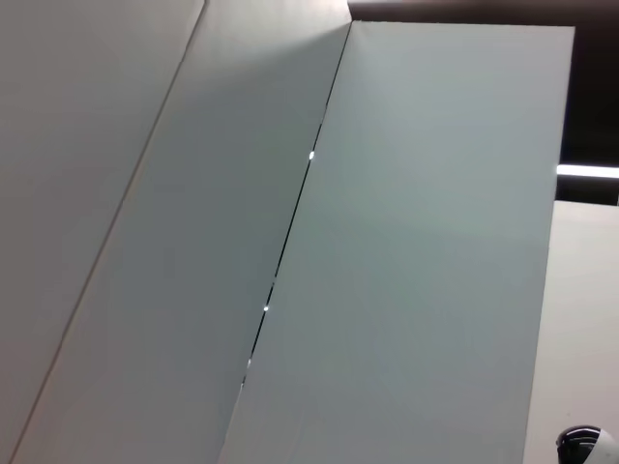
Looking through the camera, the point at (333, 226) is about 965 mm away.
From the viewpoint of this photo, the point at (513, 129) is 968 mm away.
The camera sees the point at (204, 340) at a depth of 756 mm.
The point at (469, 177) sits 947 mm from the camera.
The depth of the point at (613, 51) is 2801 mm.
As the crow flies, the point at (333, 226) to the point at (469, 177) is 232 mm.
